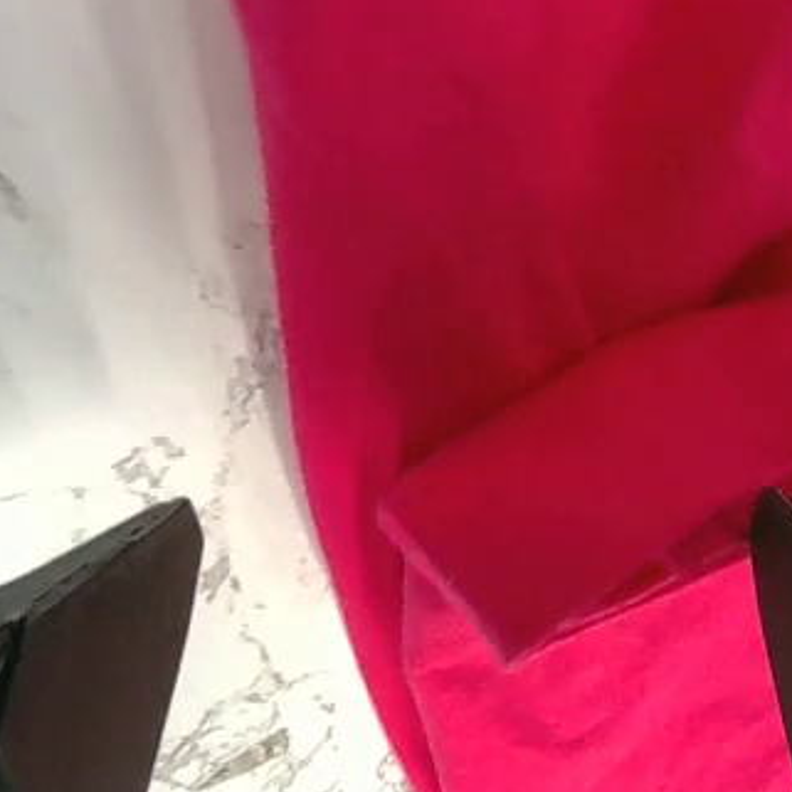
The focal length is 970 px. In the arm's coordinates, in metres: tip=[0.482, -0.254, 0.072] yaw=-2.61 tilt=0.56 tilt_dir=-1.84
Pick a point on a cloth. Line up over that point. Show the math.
Cloth: pixel (721, 141)
Spot straight below the gripper: (385, 398)
Error right in the image ~ 0.067 m
Error up in the image ~ 0.042 m
Image right, in the arm's axes = (cos(yaw), sin(yaw)) = (cos(-2.61), sin(-2.61)) = (-0.862, -0.507)
Image up, in the arm's axes = (-sin(yaw), cos(yaw)) = (0.507, -0.862)
Move = error right * image right + error up * image up = 0.067 * (-0.862, -0.507) + 0.042 * (0.507, -0.862) = (-0.036, -0.070) m
Target = tip + move = (0.482, -0.254) + (-0.036, -0.070) = (0.446, -0.324) m
Distance to move = sqrt((-0.036)**2 + (-0.070)**2) = 0.079 m
Lined up before moving (within 0.02 m)? 0.079 >= 0.02, so no
